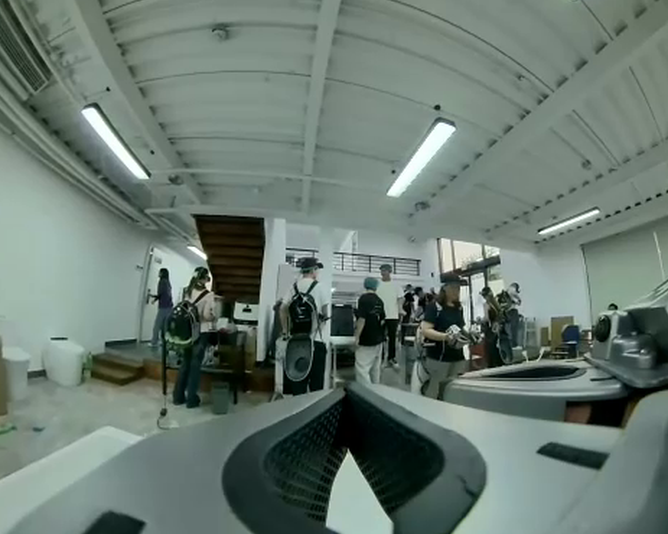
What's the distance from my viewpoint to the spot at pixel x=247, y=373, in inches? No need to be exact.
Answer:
~108 in
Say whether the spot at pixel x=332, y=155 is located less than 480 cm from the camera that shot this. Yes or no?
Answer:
Yes
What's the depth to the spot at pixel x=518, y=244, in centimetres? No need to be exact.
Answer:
~407 cm
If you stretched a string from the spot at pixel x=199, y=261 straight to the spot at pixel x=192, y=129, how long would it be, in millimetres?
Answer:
~4038 mm
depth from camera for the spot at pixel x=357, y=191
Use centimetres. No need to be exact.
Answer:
~308 cm
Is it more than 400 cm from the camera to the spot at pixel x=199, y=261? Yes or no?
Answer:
Yes
